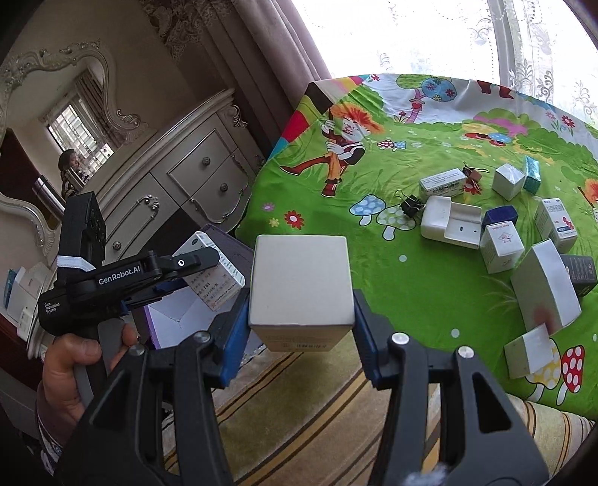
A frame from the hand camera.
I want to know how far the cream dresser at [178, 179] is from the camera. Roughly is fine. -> ~59cm
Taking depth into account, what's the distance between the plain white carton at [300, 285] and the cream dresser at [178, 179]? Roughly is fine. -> ~63cm
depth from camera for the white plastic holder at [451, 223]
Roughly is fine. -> ~26cm
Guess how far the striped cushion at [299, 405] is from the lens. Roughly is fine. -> ~15cm
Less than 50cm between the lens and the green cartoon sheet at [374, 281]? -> yes
